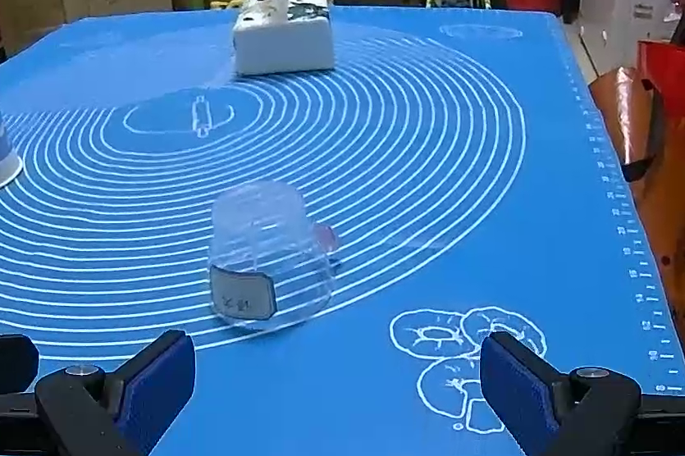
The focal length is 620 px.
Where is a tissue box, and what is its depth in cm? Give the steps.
Pixel: (277, 38)
Endpoints: (232, 35), (330, 26)
Apparent size = sqrt((330 - 232)**2 + (35 - 26)**2) = 98 px
Real size ~ 8.9 cm
Distance = focal length * real size / apparent size = 620 * 8.9 / 98 = 56.3 cm
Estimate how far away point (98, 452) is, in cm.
6.8
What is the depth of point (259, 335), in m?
0.275
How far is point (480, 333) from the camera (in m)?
0.267
